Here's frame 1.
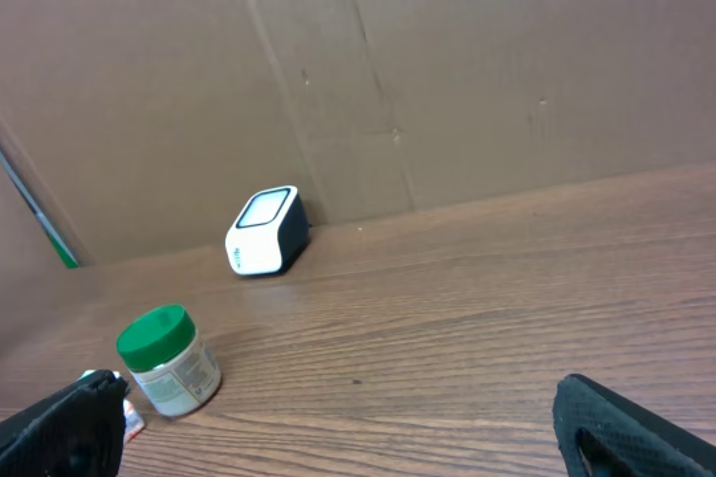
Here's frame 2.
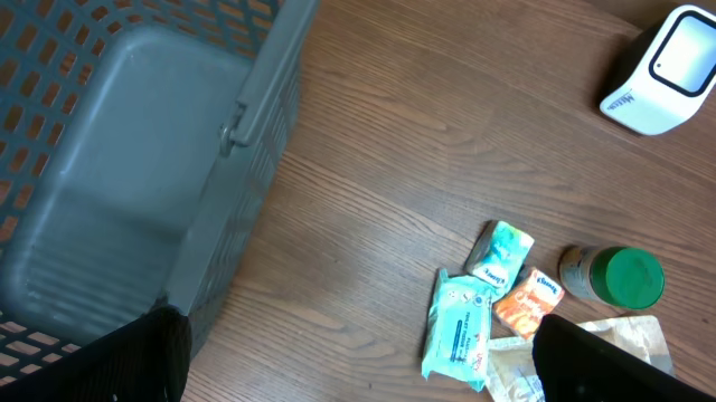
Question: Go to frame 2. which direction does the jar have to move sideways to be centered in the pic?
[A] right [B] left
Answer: B

